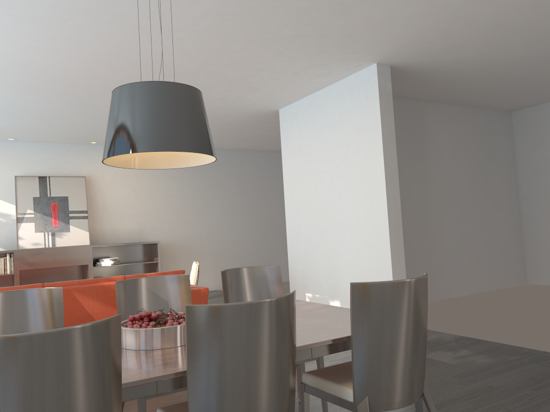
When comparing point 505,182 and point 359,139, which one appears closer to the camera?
point 359,139

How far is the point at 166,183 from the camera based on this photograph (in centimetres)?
1016

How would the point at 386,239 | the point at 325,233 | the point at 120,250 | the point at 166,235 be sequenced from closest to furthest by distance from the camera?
the point at 386,239
the point at 325,233
the point at 120,250
the point at 166,235

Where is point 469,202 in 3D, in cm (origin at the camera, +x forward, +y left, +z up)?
(794, -324, -1)

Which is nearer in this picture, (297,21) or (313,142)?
(297,21)

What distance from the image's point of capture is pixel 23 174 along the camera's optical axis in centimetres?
879

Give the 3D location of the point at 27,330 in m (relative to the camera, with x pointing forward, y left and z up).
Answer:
(2.69, 1.40, -0.73)

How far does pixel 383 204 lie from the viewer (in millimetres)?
5626

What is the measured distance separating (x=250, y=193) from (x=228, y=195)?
576 millimetres

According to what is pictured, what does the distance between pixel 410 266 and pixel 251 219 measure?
4.79 meters

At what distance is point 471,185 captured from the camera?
8.00 metres

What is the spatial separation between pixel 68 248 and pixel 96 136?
2085mm

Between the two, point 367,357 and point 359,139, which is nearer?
point 367,357

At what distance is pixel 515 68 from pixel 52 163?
313 inches

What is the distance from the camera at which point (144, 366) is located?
187cm

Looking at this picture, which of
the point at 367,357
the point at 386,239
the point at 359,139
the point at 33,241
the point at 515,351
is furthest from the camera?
the point at 33,241

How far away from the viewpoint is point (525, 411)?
297cm

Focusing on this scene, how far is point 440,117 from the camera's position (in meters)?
7.75

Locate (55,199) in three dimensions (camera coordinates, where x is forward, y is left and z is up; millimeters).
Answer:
(8827, 4066, 37)

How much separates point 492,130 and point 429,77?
108 inches

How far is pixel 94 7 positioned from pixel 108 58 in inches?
45.6

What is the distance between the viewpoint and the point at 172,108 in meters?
2.22

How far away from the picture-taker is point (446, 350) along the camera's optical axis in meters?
4.48
